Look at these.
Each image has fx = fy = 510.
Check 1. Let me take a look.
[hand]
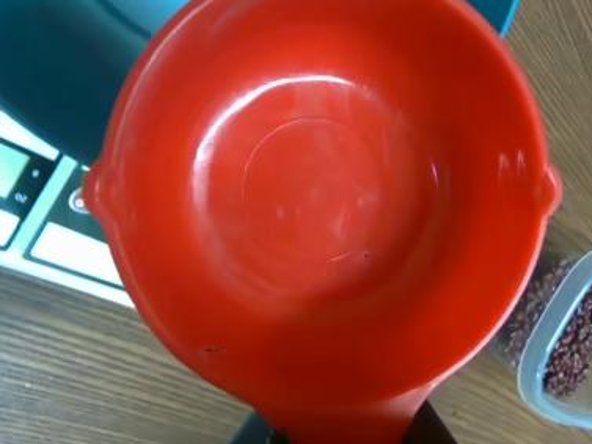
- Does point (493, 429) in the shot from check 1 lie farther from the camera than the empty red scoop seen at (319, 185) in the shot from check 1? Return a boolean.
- True
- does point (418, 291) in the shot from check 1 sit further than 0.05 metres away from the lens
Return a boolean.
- True
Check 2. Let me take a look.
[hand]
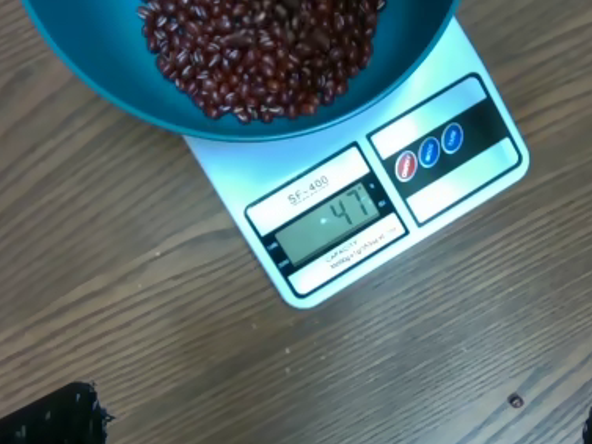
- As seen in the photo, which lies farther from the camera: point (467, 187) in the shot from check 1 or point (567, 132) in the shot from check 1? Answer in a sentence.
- Comparing how far point (467, 187) in the shot from check 1 and point (567, 132) in the shot from check 1 are from the camera, the farther is point (567, 132) in the shot from check 1.
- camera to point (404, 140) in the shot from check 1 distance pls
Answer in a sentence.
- Point (404, 140) in the shot from check 1 lies at roughly 0.098 metres from the camera.
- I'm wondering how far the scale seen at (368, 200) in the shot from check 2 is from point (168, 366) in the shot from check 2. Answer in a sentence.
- The direct distance between point (168, 366) in the shot from check 2 and the scale seen at (368, 200) in the shot from check 2 works out to 0.140 metres.
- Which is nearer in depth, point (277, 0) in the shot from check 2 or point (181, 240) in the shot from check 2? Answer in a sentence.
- From the camera's viewpoint, the closer of point (277, 0) in the shot from check 2 and point (181, 240) in the shot from check 2 is point (277, 0) in the shot from check 2.
